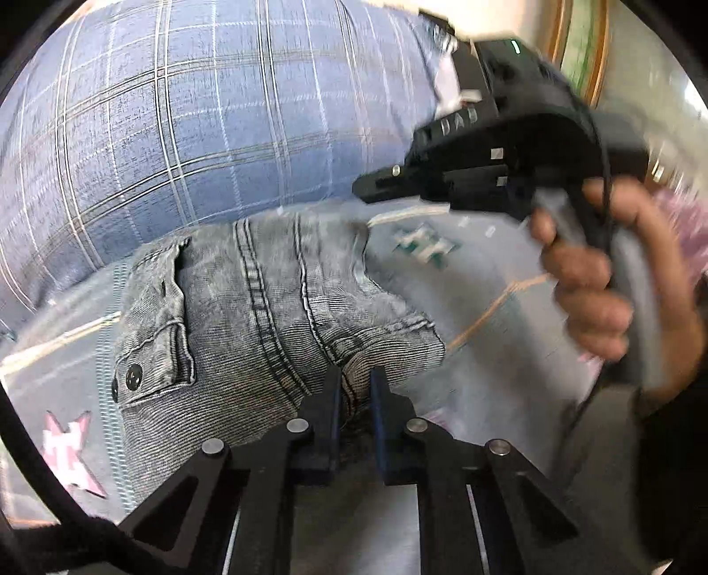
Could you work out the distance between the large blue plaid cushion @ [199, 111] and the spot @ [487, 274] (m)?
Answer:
Straight line: 0.434m.
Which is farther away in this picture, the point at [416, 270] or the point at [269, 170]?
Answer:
Probably the point at [269, 170].
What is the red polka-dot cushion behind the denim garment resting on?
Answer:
The cushion behind the denim garment is blue with a plaid pattern, not red with polka dots, and it rests on a grey-blue fabric surface with star shapes.
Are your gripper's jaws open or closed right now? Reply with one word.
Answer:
Closed
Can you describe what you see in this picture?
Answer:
Your black gripper is at a folded grey denim garment lying on a grey-blue fabric surface with star shapes, with a blue plaid cushion behind it and a person's hand holding a black and grey device on the right.
